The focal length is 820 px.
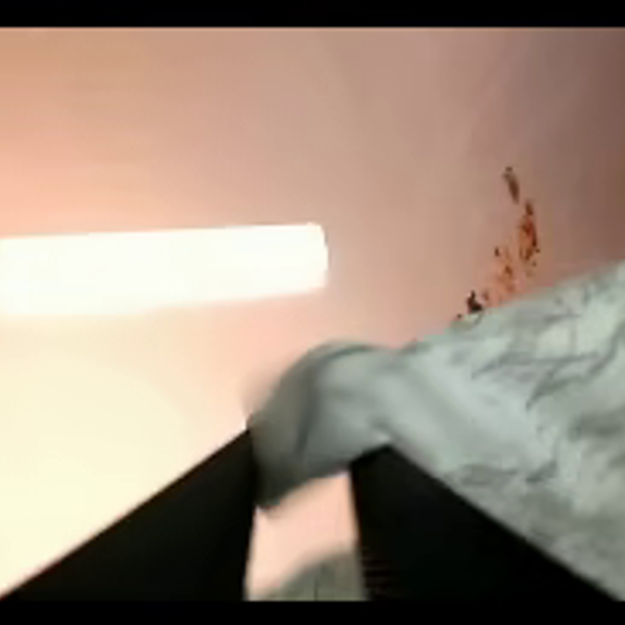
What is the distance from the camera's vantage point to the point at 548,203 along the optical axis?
640 millimetres

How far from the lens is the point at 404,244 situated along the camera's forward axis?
575 mm

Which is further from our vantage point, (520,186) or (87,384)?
(520,186)

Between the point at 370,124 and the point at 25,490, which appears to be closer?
the point at 25,490

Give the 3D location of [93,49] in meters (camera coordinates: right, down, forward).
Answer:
(-0.139, -0.168, 0.521)

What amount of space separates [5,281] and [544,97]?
17.64 inches

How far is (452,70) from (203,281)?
0.275 metres

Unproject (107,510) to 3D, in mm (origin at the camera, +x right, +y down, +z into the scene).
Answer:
(-111, 108, 441)

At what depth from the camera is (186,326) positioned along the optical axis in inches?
19.72

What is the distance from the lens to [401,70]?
619 millimetres

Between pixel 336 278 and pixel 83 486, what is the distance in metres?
0.218

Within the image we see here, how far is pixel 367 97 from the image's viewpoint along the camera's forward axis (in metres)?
0.605

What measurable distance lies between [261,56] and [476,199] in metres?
0.187

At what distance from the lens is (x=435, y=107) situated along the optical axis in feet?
2.034

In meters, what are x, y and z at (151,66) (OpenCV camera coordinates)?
(-0.103, -0.158, 0.527)

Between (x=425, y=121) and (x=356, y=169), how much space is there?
0.237 ft

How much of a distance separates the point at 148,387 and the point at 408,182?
24.4 cm

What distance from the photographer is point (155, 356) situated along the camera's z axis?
1.591 ft

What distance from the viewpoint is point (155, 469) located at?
1.498 feet

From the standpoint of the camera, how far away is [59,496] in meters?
0.432
